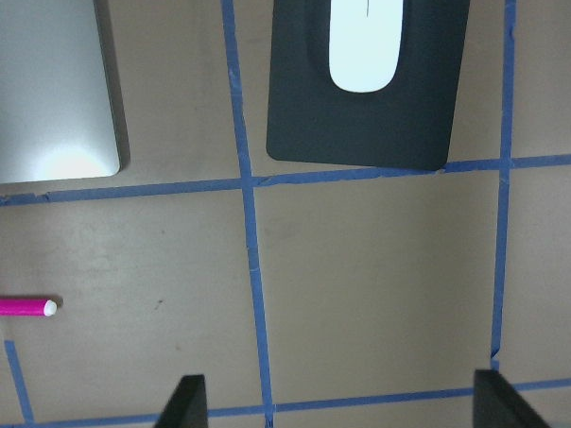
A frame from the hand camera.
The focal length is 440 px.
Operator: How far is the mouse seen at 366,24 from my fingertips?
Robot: Around 296 mm
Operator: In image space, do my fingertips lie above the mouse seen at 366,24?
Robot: No
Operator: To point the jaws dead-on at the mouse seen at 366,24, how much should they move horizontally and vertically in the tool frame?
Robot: Right: 36 mm, up: 199 mm
